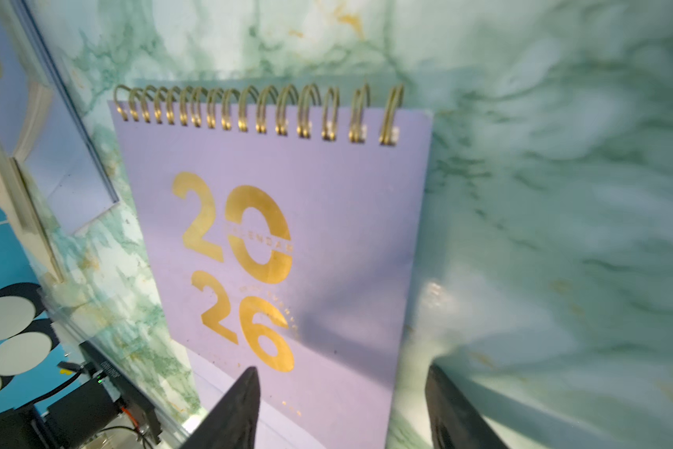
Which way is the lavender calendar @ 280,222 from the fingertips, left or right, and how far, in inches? Left by 0.8in.
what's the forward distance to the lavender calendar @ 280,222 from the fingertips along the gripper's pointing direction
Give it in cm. 2.7cm.
